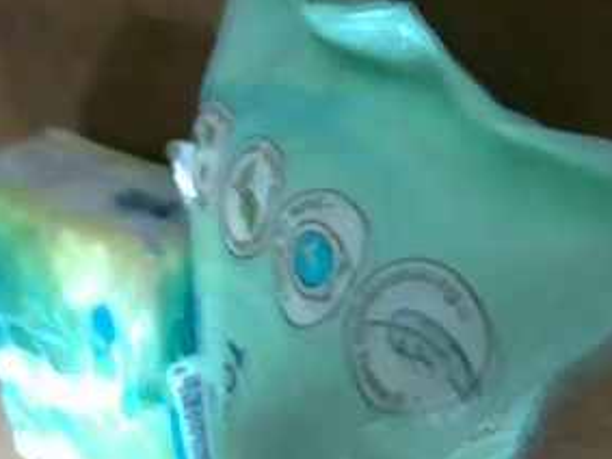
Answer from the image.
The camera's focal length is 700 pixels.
> I'm checking: point [353, 94] further than 10 cm from the camera?
A: Yes
B: No
B: No
> I'm checking: point [70, 260] further than 30 cm from the camera?
A: No
B: Yes
A: No
> I'm checking: point [52, 321] further than 21 cm from the camera?
A: No
B: Yes
A: No
> I'm checking: point [48, 159] further than 5 cm from the camera?
A: No
B: Yes
B: Yes
> I'm checking: point [83, 68] further than 30 cm from the camera?
A: No
B: Yes
A: No
> I'm checking: point [543, 429] further than 27 cm from the camera?
A: Yes
B: No
B: No
> Does point [316, 366] lie beyond 3 cm of the camera?
A: No
B: Yes
B: Yes
